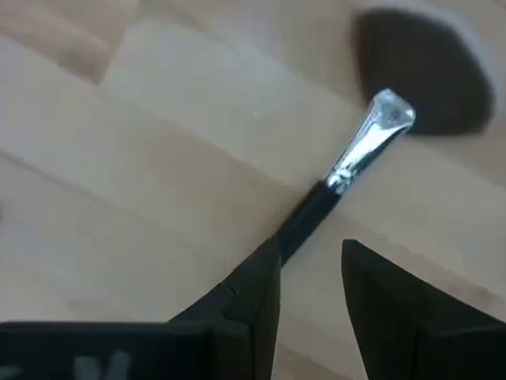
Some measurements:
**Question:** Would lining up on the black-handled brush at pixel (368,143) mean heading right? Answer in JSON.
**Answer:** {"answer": true}

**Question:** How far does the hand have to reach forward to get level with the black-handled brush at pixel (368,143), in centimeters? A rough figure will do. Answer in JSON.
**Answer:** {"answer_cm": 5}

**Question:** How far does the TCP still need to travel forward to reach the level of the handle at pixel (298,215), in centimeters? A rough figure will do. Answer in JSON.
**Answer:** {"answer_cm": 4}

